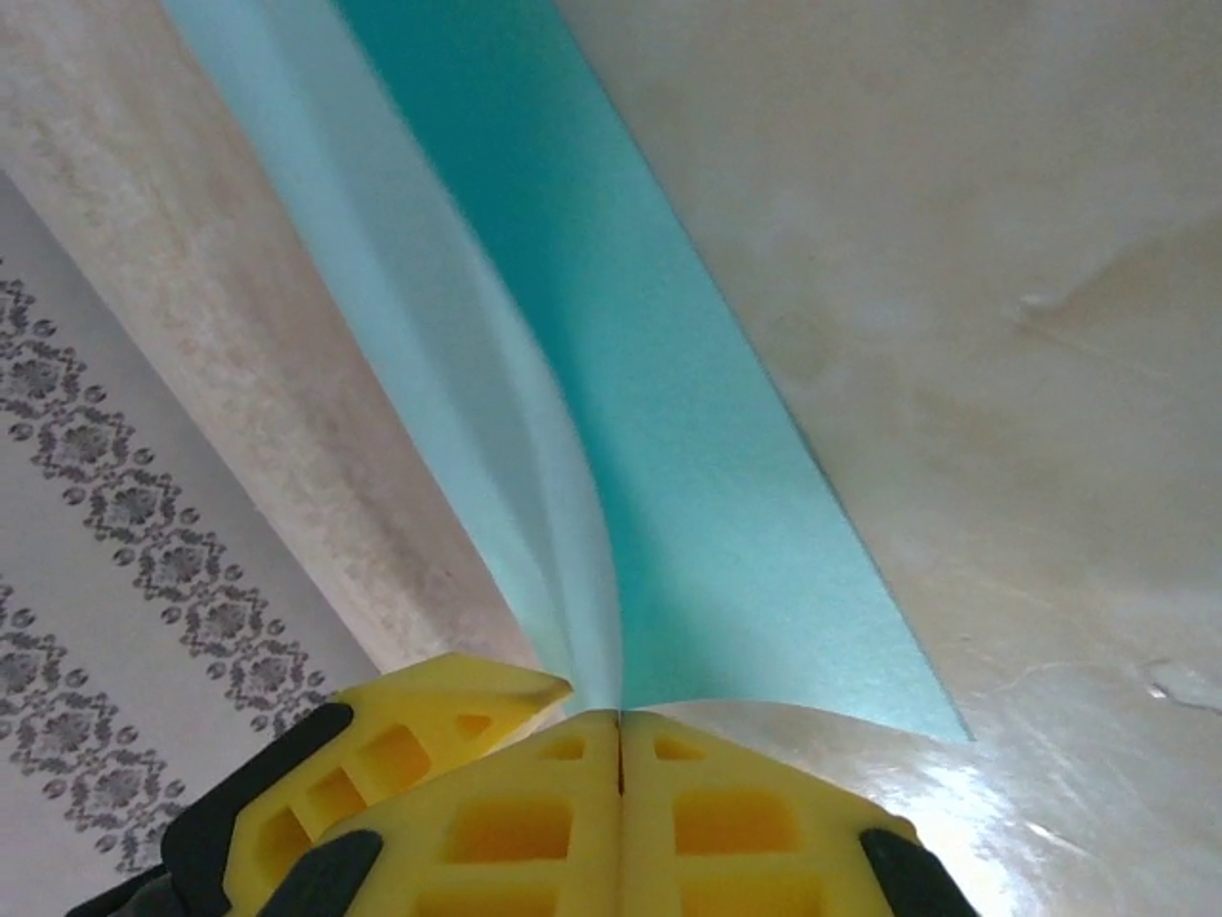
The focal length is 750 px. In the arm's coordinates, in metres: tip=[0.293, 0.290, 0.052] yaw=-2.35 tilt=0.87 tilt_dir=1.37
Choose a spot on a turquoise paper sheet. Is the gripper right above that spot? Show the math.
Turquoise paper sheet: at (753, 597)
Going straight down, the gripper lands at: (811, 551)
Offset right in the picture ≈ -0.006 m
Offset up in the picture ≈ -0.022 m
Picture right, in the arm's axes = (cos(yaw), sin(yaw)) = (cos(-2.35), sin(-2.35)) = (-0.703, -0.711)
Picture up, in the arm's axes = (-sin(yaw), cos(yaw)) = (0.711, -0.703)
Move = offset right × picture right + offset up × picture up = -0.006 × (-0.703, -0.711) + (-0.022) × (0.711, -0.703) = (-0.011, 0.020) m
New position = tip + move = (0.293, 0.290) + (-0.011, 0.020) = (0.282, 0.310) m
Length of the move = √((-0.011)² + 0.020²) = 0.023 m
Lined up (within 0.02 m)? 0.023 ≥ 0.02, so no
